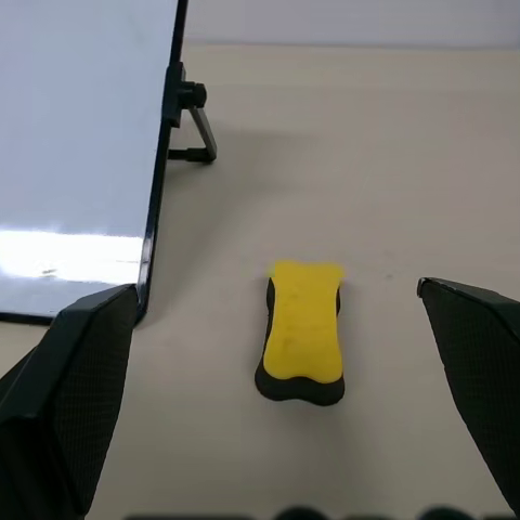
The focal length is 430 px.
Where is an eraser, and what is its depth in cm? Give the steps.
Pixel: (299, 367)
Endpoints: (266, 330), (336, 335)
Apparent size = √((336 − 266)² + (335 − 330)²) = 70 px
Physical size ≈ 3.1 cm
Depth = focal length × physical size ÷ apparent size = 430 × 3.1 ÷ 70 = 19.0 cm
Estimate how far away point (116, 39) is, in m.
0.239
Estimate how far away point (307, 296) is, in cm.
20.8
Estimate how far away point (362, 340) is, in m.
0.208
